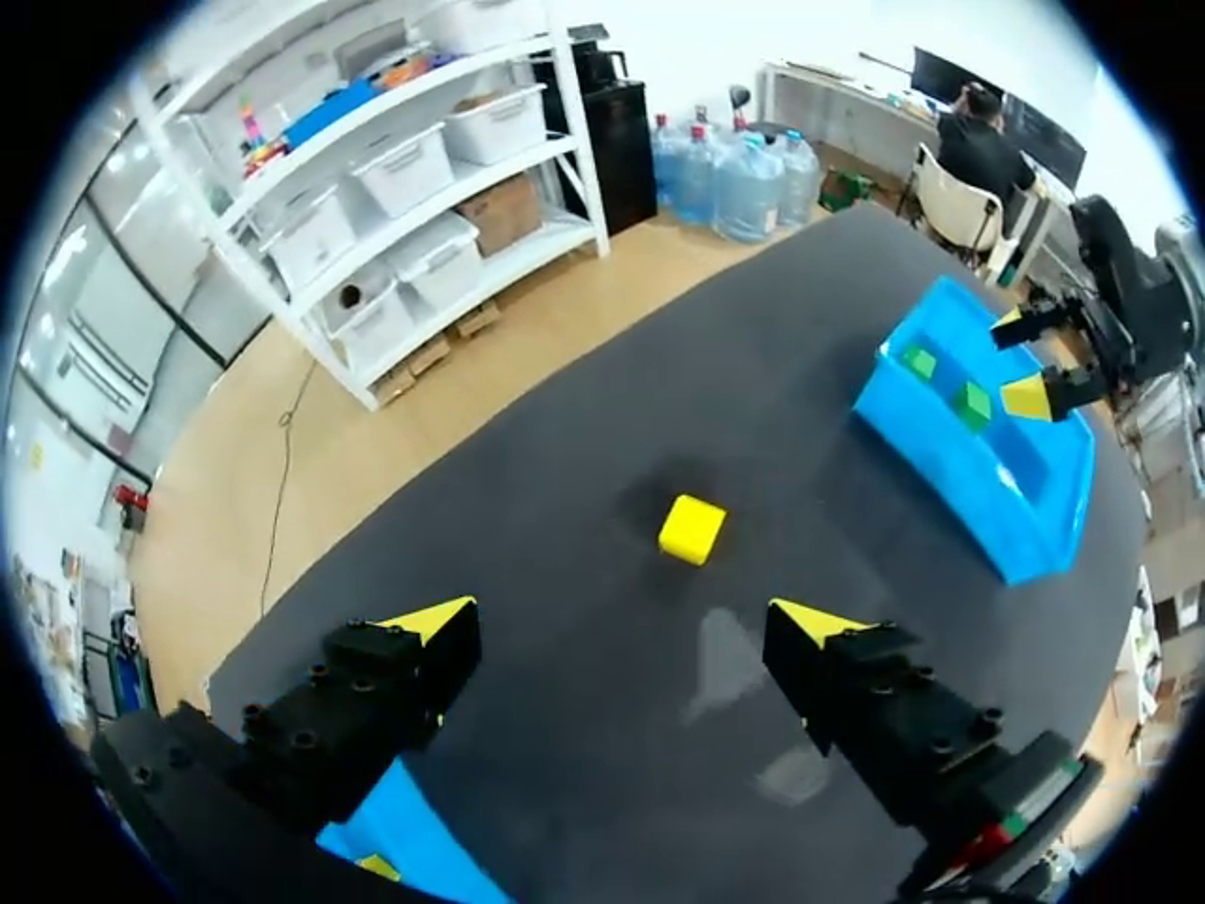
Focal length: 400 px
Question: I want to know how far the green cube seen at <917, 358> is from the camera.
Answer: 257 millimetres from the camera.

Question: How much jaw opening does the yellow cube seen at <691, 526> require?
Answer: Maybe 31 millimetres.

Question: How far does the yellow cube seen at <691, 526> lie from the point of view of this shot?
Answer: Around 232 millimetres.

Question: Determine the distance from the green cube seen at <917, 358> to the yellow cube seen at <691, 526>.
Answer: Just about 243 millimetres.

